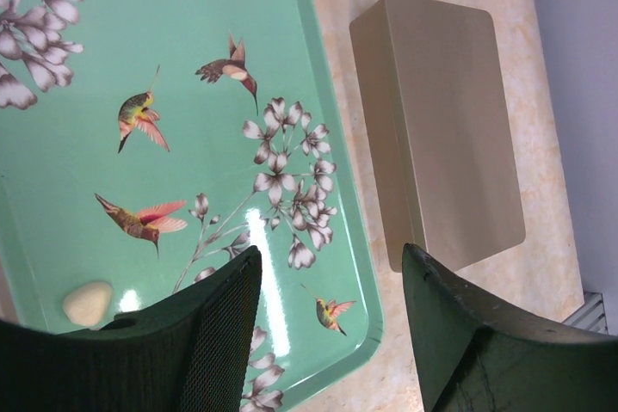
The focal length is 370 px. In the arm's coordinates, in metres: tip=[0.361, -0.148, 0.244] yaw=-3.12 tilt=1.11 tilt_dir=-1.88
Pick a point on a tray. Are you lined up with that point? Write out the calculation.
Tray: at (76, 55)
Where the gripper would land if it went straight down: (198, 256)
Error right in the picture ≈ -0.106 m
Error up in the picture ≈ 0.157 m
Picture right, in the arm's axes = (cos(yaw), sin(yaw)) = (cos(-3.12), sin(-3.12)) = (-1.000, -0.022)
Picture up, in the arm's axes = (-sin(yaw), cos(yaw)) = (0.022, -1.000)
Move = error right × picture right + error up × picture up = -0.106 × (-1.000, -0.022) + 0.157 × (0.022, -1.000) = (0.109, -0.155) m
Target = tip + move = (0.361, -0.148) + (0.109, -0.155) = (0.470, -0.303) m
Length of the move = √(0.109² + (-0.155)²) = 0.189 m
Lined up (within 0.02 m)? 0.189 ≥ 0.02, so no
